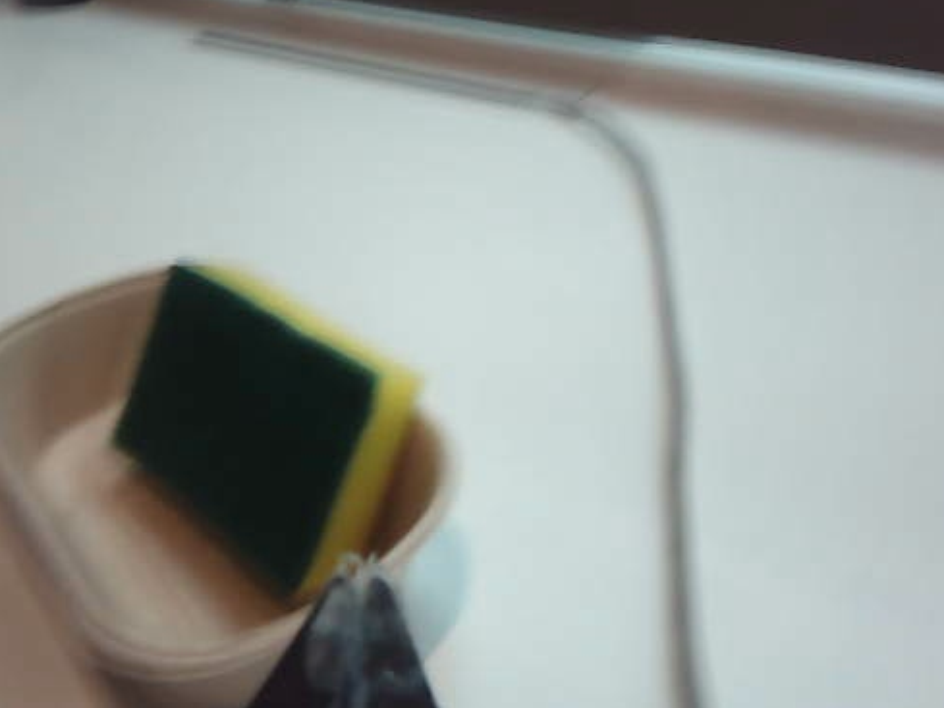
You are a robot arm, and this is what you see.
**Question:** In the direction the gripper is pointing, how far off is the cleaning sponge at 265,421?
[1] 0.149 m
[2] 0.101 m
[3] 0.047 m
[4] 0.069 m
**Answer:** 1

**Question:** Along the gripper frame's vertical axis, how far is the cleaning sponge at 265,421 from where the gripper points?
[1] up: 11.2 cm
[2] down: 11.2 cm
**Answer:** 2

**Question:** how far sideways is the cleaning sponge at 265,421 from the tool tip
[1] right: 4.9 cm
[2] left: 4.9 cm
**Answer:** 2

